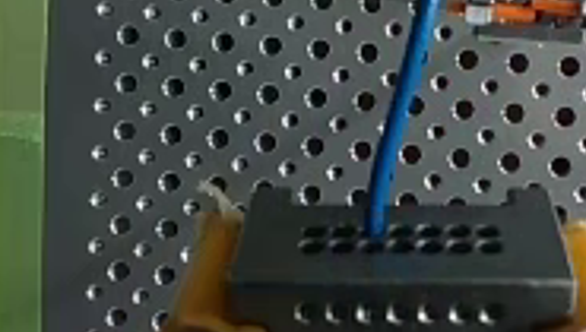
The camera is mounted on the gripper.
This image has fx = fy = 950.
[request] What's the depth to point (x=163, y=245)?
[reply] I'd say 41.1 cm.
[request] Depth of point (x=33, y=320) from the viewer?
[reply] Looks like 42.9 cm.
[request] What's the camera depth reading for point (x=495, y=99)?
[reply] 37.2 cm, roughly.
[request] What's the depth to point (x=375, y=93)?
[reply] It's 38.2 cm away.
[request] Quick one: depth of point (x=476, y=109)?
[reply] Estimated at 37.4 cm.
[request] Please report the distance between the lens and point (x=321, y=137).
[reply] Around 38.9 cm.
